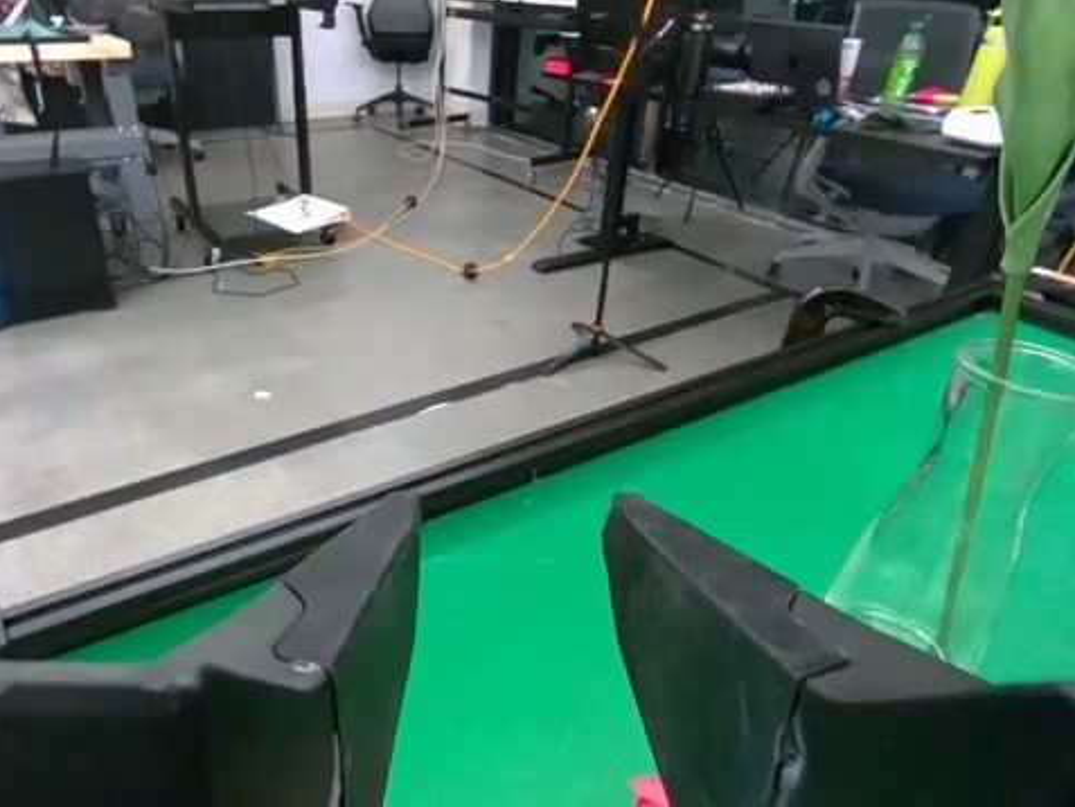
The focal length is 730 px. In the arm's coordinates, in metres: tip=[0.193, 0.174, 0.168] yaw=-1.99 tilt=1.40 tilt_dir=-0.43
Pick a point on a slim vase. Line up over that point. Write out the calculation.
Slim vase: at (931, 605)
Where the gripper would land: below the picture
Error right in the picture ≈ 0.195 m
Error up in the picture ≈ 0.127 m
Picture right, in the arm's axes = (cos(yaw), sin(yaw)) = (cos(-1.99), sin(-1.99)) = (-0.407, -0.913)
Picture up, in the arm's axes = (-sin(yaw), cos(yaw)) = (0.913, -0.407)
Move = error right × picture right + error up × picture up = 0.195 × (-0.407, -0.913) + 0.127 × (0.913, -0.407) = (0.037, -0.230) m
Goal = tip + move = (0.193, 0.174) + (0.037, -0.230) = (0.230, -0.056) m
Length of the move = √(0.037² + (-0.230)²) = 0.233 m
Lined up before moving (within 0.02 m)? 0.233 ≥ 0.02, so no
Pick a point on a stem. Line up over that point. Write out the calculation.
Stem: at (1017, 280)
Where the gripper would land: below the picture
Error right in the picture ≈ 0.164 m
Error up in the picture ≈ 0.123 m
Picture right, in the arm's axes = (cos(yaw), sin(yaw)) = (cos(-1.99), sin(-1.99)) = (-0.407, -0.913)
Picture up, in the arm's axes = (-sin(yaw), cos(yaw)) = (0.913, -0.407)
Move = error right × picture right + error up × picture up = 0.164 × (-0.407, -0.913) + 0.123 × (0.913, -0.407) = (0.046, -0.200) m
Goal = tip + move = (0.193, 0.174) + (0.046, -0.200) = (0.239, -0.026) m
Length of the move = √(0.046² + (-0.200)²) = 0.205 m
Lined up before moving (within 0.02 m)? 0.205 ≥ 0.02, so no
